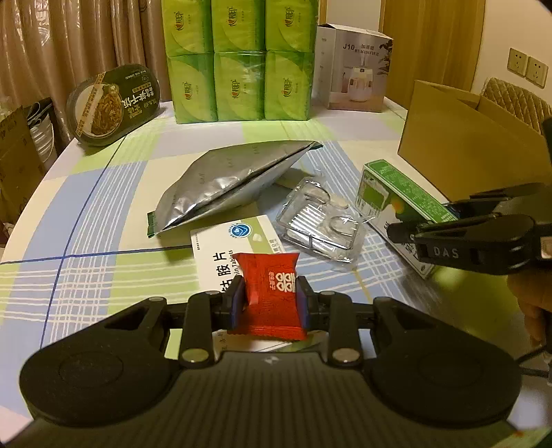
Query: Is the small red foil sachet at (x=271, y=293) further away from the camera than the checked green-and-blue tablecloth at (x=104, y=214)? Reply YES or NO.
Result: NO
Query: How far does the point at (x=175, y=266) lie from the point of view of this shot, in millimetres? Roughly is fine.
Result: Close to 212 mm.
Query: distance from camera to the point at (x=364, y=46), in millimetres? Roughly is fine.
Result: Looks like 403 mm.
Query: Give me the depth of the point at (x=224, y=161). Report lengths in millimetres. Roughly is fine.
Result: Roughly 235 mm.
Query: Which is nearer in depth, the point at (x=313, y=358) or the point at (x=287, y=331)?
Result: The point at (x=313, y=358) is closer to the camera.
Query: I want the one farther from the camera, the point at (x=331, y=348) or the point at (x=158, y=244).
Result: The point at (x=158, y=244) lies farther out.
